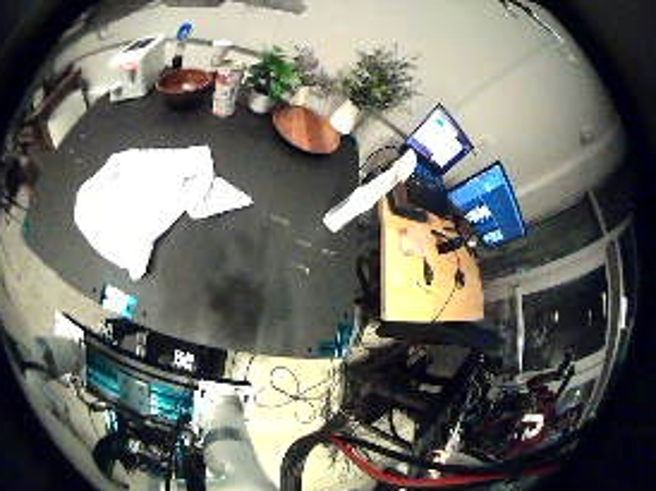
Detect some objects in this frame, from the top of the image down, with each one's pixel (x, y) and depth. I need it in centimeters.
- brown wooden bowl: [312, 132]; 58.3 cm
- computer monitor: [439, 142]; 60.9 cm
- wooden desk: [405, 295]; 60.7 cm

